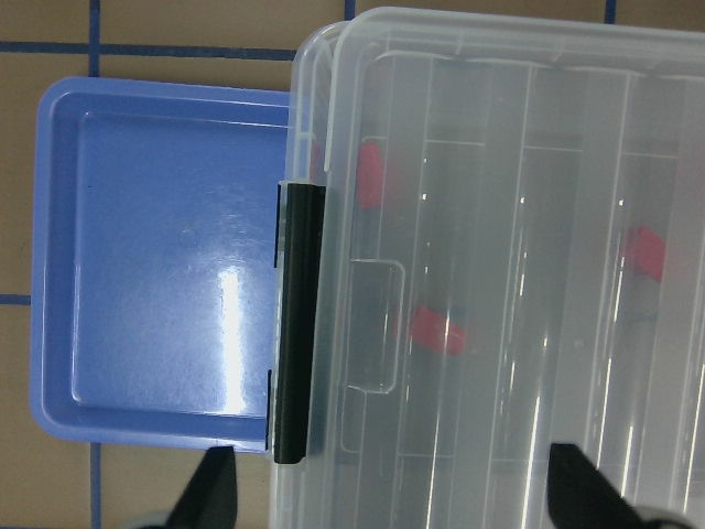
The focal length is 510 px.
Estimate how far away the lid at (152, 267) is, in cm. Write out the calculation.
Actual span ≈ 33.3 cm
Edges: (142, 444), (164, 84)
Span in pixels = √((164 − 142)² + (444 − 84)²) = 361 px
Distance = focal length × actual span ÷ span in pixels = 510 × 33.3 ÷ 361 = 47.0 cm
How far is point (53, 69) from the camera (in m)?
0.48
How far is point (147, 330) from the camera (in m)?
0.49
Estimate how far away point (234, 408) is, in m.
0.50
